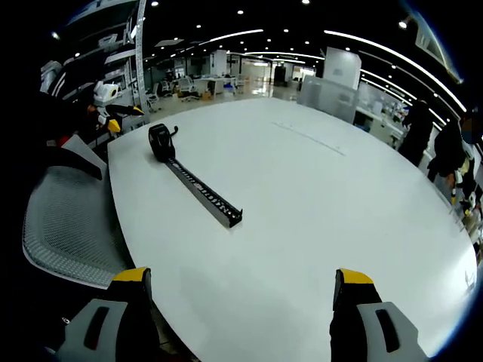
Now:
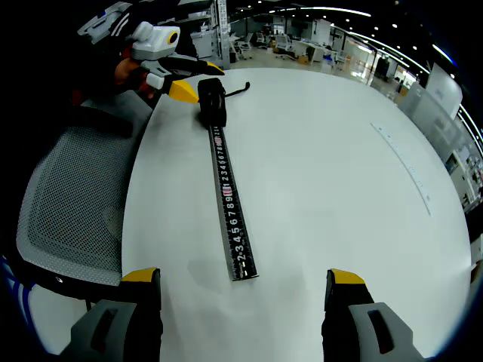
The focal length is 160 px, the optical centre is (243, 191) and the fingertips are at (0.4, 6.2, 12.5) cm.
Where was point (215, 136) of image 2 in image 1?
[173, 164]
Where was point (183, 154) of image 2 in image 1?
[152, 181]
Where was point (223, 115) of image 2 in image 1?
[173, 150]
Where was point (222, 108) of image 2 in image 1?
[171, 145]
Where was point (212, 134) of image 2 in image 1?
[169, 163]
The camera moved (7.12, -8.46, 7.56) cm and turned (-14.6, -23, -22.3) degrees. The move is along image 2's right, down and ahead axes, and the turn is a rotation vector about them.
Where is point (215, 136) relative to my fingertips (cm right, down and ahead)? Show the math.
Match in image 1: (173, 164)
Lens distortion: too large to triangulate
Depth by eye ~ 24.8 cm
Right of the camera ~ -4.6 cm
Down from the camera ~ -8.9 cm
From the fingertips = (right, down, depth) - fingertips = (-4.6, -8.9, 24.8) - (0.4, 6.2, 12.5) = (-5.0, -15.1, 12.3) cm
If I closed now, would that point be between the fingertips? no
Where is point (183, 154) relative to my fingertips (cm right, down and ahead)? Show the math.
Match in image 1: (152, 181)
Lens distortion: too large to triangulate
Depth by eye ~ 24.3 cm
Right of the camera ~ -9.7 cm
Down from the camera ~ -6.1 cm
From the fingertips = (right, down, depth) - fingertips = (-9.7, -6.1, 24.3) - (0.4, 6.2, 12.5) = (-10.1, -12.3, 11.8) cm
If I closed now, would that point be between the fingertips? no
